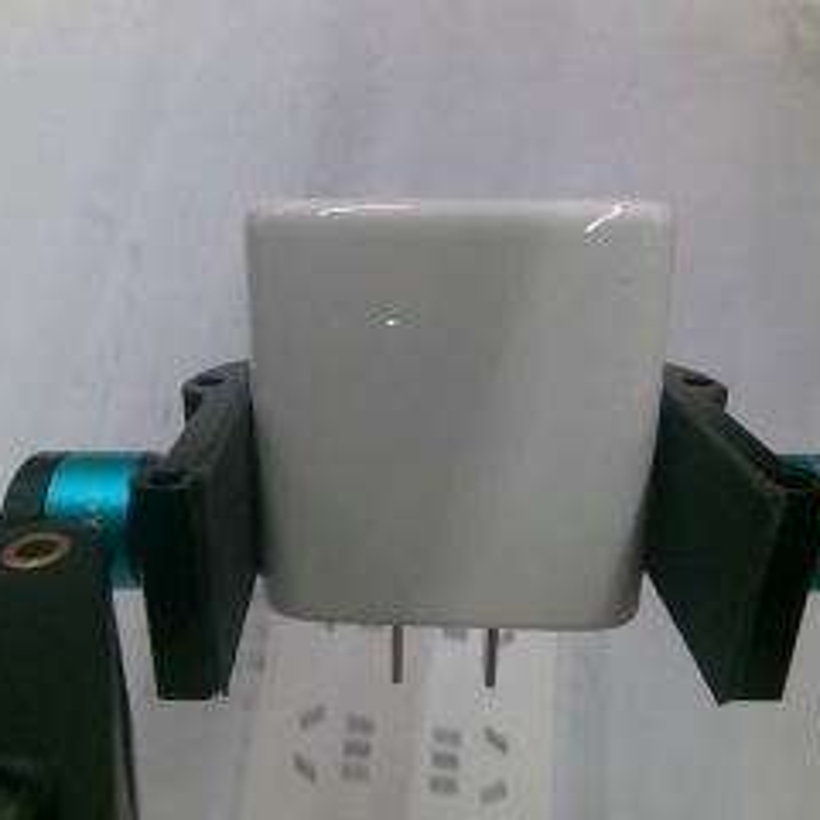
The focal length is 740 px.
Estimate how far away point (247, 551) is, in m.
0.090
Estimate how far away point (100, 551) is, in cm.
7.1
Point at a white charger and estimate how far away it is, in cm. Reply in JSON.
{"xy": [456, 319], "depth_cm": 8.6}
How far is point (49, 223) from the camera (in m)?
0.313
